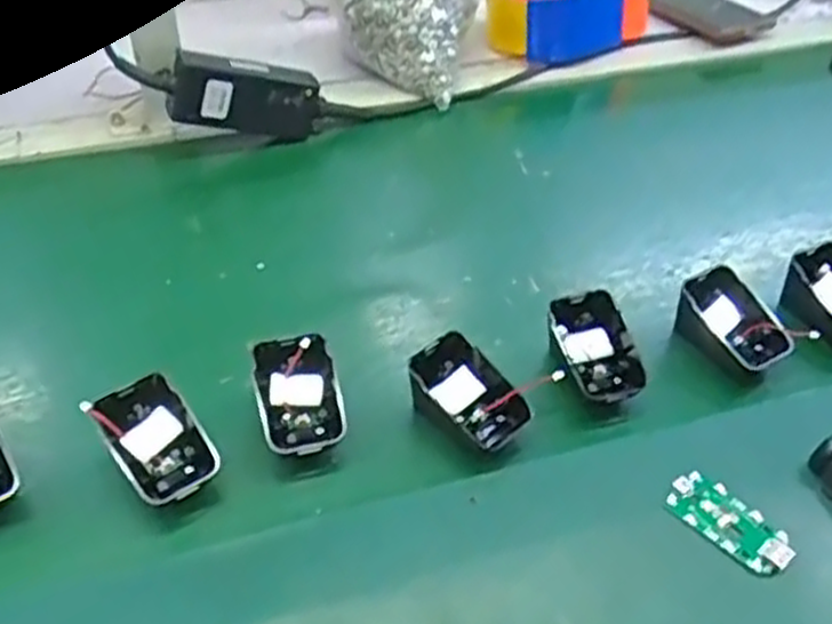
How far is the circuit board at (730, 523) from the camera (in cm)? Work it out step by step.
Endpoints: (673, 481), (788, 565)
True size ≈ 7.3 cm
Size in the image = √((788 − 673)² + (565 − 481)²) = 142 px
Focal length ≈ 880 px
Distance from the camera = focal length × true size ÷ size in the image = 880 × 7.3 ÷ 142 = 45.2 cm
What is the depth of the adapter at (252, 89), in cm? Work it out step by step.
Endpoints: (174, 84), (320, 110)
True size ≈ 11.8 cm
Size in the image = √((320 − 174)² + (110 − 84)²) = 148 px
Distance from the camera = focal length × true size ÷ size in the image = 880 × 11.8 ÷ 148 = 70.2 cm
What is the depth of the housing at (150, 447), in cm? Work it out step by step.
Endpoints: (121, 388), (192, 494)
True size ≈ 6.7 cm
Size in the image = √((192 − 121)² + (494 − 388)²) = 128 px
Distance from the camera = focal length × true size ÷ size in the image = 880 × 6.7 ÷ 128 = 46.1 cm
